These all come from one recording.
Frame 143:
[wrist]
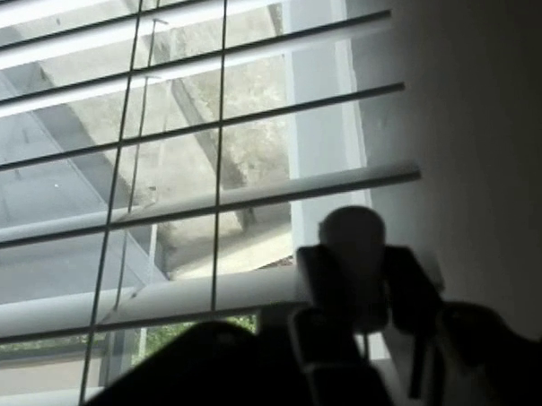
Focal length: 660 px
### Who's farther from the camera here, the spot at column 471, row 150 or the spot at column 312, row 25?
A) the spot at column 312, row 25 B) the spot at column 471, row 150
A

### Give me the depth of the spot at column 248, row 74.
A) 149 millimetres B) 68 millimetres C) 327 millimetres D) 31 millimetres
C

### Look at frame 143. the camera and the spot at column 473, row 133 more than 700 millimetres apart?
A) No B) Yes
A

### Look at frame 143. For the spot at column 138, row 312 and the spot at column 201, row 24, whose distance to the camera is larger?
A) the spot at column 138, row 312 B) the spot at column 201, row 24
B

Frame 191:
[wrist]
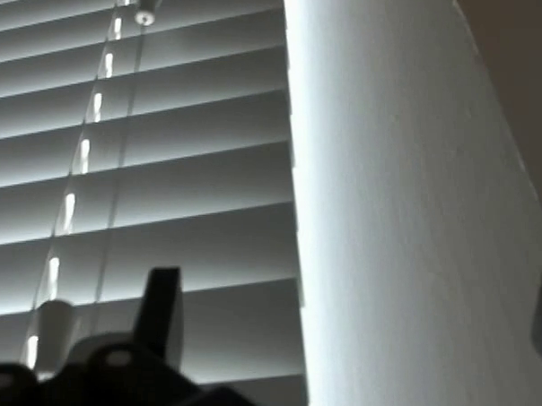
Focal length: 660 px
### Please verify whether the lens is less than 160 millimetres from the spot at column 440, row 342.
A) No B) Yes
A

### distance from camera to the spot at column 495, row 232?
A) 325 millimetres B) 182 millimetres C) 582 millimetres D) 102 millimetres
A

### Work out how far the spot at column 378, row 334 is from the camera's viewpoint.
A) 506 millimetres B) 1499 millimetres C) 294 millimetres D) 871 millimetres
C

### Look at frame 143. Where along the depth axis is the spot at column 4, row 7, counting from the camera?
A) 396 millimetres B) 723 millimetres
A

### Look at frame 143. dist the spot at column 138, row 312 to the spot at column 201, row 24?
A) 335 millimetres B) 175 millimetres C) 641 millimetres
B

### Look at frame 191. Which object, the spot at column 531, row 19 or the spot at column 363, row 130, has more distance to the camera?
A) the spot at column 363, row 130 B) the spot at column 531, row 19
B

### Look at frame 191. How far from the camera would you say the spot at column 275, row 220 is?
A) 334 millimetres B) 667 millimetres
A

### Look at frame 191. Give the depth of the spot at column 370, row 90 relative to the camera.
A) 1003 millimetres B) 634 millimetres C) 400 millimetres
C

